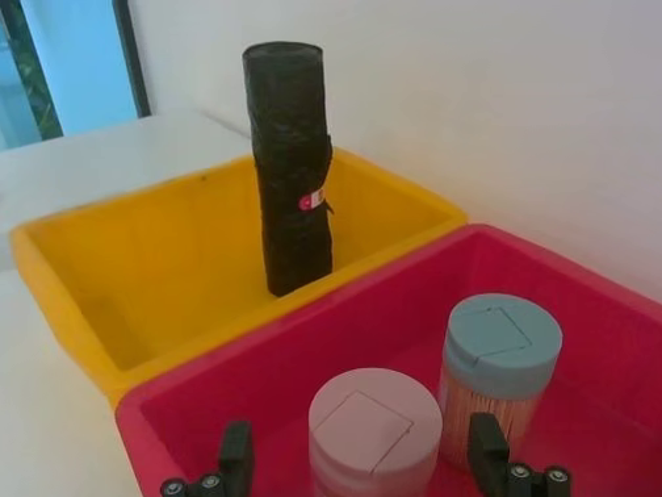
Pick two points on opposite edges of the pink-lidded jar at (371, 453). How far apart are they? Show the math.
Physical size ≈ 4.7 cm
Opposite edges: (309, 453), (438, 453)
Apparent size = 438 − 309 = 129 px
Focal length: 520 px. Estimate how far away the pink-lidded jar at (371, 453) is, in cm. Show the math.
Distance = focal length × physical size ÷ apparent size = 520 × 4.7 ÷ 129 = 18.9 cm
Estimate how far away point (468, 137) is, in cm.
39.1
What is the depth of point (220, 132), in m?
0.639
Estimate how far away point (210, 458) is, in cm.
26.0
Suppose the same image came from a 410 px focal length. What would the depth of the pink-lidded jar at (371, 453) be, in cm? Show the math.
Distance = focal length × physical size ÷ apparent size = 410 × 4.7 ÷ 129 = 14.9 cm
